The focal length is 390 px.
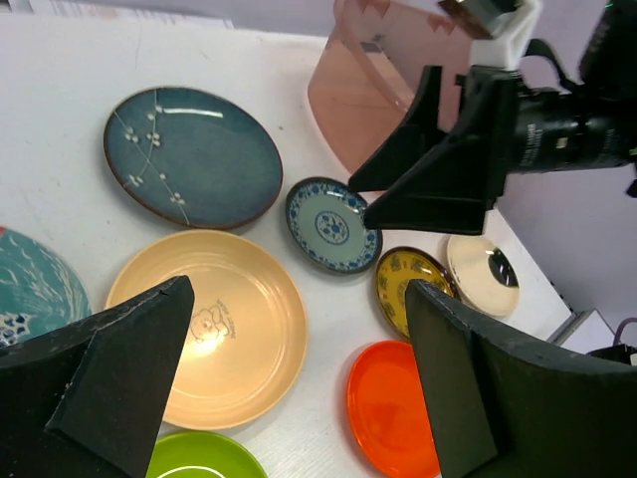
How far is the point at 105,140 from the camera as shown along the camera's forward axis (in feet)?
1.375

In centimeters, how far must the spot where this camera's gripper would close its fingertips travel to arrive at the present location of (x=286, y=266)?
33.0

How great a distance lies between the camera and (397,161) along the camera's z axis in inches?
13.11

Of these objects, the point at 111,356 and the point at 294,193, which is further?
the point at 294,193

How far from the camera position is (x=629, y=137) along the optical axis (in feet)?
0.870

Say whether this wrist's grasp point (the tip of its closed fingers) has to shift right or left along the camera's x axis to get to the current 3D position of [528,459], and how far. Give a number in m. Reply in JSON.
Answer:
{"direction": "right", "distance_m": 0.044}

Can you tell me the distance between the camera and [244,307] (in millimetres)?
425

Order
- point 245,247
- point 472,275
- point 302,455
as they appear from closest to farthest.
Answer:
point 302,455 → point 245,247 → point 472,275

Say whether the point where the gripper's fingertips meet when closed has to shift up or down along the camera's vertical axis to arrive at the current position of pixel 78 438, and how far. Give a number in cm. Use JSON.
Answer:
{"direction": "down", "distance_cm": 2.4}

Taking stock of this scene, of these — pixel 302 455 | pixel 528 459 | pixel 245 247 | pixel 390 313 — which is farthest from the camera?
pixel 390 313

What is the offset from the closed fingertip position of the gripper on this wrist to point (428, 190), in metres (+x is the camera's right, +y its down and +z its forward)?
(0.083, -0.051, 0.108)

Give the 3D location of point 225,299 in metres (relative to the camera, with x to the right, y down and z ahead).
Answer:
(-0.092, 0.060, 0.419)

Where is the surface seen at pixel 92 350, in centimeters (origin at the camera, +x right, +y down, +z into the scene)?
(-4.8, 2.3, 8.4)

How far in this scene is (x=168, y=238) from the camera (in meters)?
0.399

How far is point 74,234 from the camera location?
384 millimetres

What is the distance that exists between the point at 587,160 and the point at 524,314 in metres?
0.436

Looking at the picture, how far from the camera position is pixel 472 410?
0.087 meters

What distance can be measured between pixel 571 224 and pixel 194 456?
29.10 inches

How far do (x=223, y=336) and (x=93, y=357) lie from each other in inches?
12.83

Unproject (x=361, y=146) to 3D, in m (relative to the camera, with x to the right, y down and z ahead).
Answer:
(0.075, -0.141, 0.576)

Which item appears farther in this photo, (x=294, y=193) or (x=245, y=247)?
(x=294, y=193)

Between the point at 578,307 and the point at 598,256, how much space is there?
0.111m

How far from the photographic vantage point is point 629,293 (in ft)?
2.257

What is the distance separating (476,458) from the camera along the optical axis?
85 mm

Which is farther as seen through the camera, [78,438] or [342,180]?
[342,180]

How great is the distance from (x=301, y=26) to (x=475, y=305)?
2.027ft
